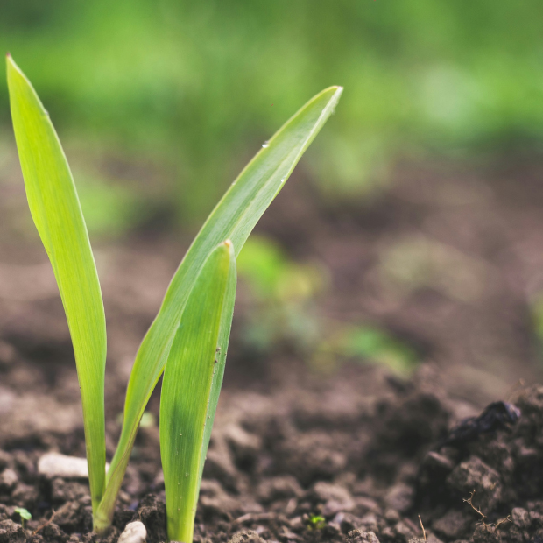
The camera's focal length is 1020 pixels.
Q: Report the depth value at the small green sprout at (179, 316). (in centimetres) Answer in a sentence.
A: Measured from the camera, the small green sprout at (179, 316) is 20 cm away.
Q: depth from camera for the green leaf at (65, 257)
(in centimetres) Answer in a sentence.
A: Measured from the camera, the green leaf at (65, 257) is 20 cm away.
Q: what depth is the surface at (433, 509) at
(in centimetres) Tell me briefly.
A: The surface at (433, 509) is at a depth of 24 cm.
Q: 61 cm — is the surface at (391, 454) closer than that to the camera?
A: yes
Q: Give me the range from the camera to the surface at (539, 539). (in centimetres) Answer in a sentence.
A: In this image, the depth of the surface at (539, 539) is roughly 22 cm.
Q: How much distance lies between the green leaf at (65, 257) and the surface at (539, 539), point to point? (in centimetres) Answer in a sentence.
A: Measured in 3D, the distance from the green leaf at (65, 257) to the surface at (539, 539) is 12 cm.
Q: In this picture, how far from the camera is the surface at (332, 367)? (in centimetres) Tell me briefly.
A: The surface at (332, 367) is at a depth of 37 cm.
